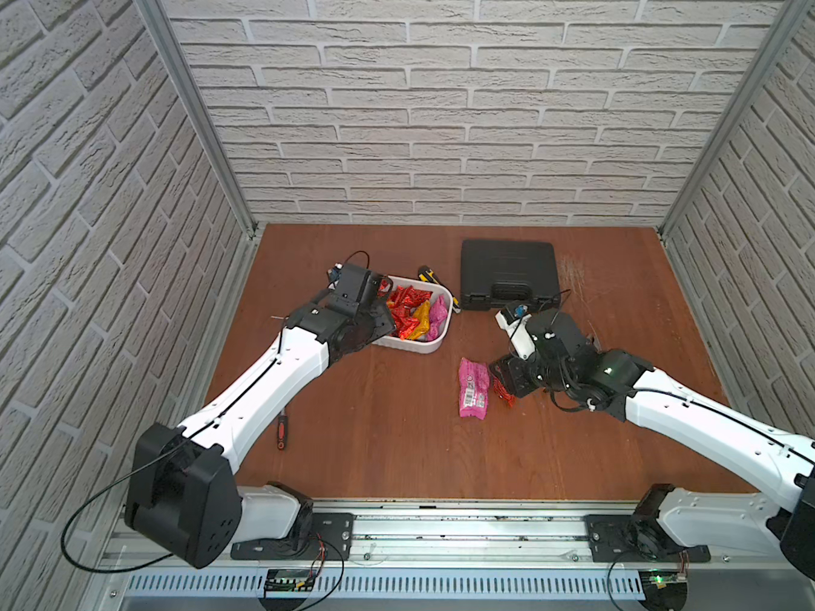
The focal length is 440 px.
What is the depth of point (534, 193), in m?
1.18
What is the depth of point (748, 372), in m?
0.95
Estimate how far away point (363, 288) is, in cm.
65.2
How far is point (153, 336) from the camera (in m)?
0.86
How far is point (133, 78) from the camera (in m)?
0.79
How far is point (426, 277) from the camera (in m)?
1.11
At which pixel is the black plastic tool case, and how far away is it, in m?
(495, 273), 1.076 m
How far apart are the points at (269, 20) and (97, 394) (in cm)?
73.6
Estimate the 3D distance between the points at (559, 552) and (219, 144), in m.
1.11
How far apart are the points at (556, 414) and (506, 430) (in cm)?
10.9
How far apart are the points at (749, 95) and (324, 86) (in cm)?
91.0
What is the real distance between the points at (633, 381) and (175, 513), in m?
0.53
